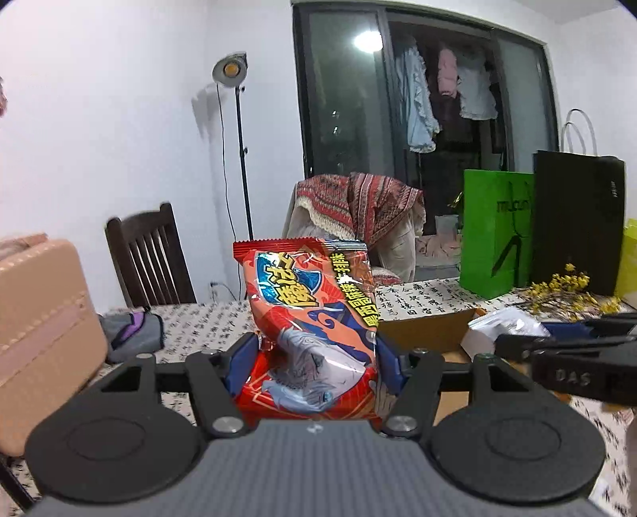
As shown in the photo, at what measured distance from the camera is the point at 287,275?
18.6 centimetres

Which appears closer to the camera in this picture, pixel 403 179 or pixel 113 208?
pixel 113 208

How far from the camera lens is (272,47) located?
155.1cm

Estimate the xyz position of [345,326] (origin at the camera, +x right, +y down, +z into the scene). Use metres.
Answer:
(0.016, 0.033, 0.156)

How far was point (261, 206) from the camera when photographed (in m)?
1.745

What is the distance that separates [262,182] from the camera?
67.88 inches

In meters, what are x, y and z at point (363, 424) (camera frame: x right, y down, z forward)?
(0.011, 0.036, 0.061)

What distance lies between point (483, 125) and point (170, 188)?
10.362 ft

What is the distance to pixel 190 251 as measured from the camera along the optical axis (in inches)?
53.40

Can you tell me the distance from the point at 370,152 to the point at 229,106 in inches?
39.47

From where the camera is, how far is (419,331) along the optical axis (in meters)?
0.412

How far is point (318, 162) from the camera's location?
1.941m

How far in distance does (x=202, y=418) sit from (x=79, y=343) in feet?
1.507

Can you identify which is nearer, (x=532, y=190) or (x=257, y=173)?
(x=532, y=190)

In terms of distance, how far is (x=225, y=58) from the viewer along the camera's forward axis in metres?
1.252

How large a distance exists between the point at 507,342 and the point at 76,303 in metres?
0.544

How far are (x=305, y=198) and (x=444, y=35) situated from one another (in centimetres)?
227.9

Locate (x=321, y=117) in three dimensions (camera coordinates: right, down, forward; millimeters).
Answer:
(39, -1002, 1853)

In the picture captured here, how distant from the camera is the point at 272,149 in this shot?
1.714 m

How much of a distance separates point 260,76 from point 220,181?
0.731m

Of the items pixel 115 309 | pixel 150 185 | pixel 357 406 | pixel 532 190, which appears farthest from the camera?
pixel 150 185

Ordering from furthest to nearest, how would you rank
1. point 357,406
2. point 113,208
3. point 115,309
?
point 113,208 → point 115,309 → point 357,406
